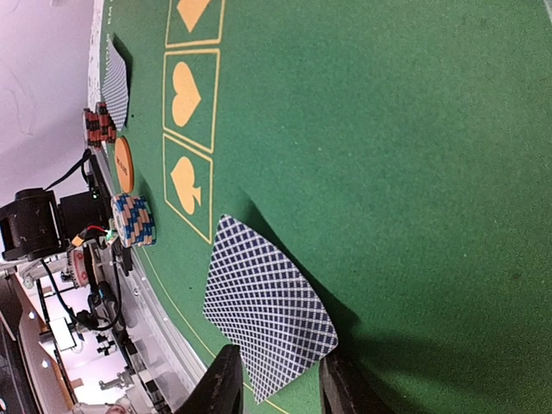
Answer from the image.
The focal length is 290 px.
What's the distance from my viewpoint to the spot at (310, 91), in cm? Reply in plain English.
Answer: I'd say 7.5 cm.
Next: the spot at (84, 154) or the spot at (383, 267), which is closer to the camera? Reply in plain English.
Answer: It's the spot at (383, 267).
Looking at this photo, is the spot at (49, 380) or the spot at (379, 305) farther from where the picture was taken? Reply in plain English.
Answer: It would be the spot at (49, 380).
